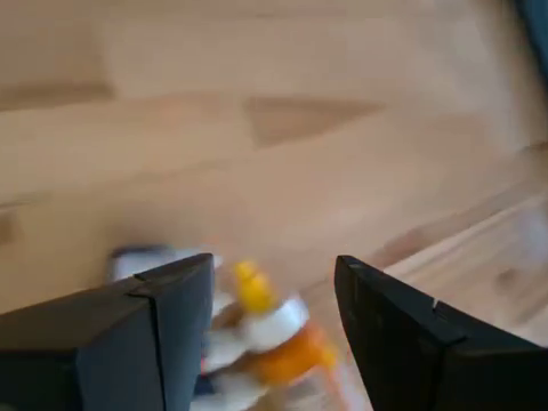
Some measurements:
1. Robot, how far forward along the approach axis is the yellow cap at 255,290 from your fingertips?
~6.1 cm.
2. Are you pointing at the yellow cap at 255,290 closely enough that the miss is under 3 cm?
No.
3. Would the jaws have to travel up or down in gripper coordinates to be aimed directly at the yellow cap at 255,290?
Down.
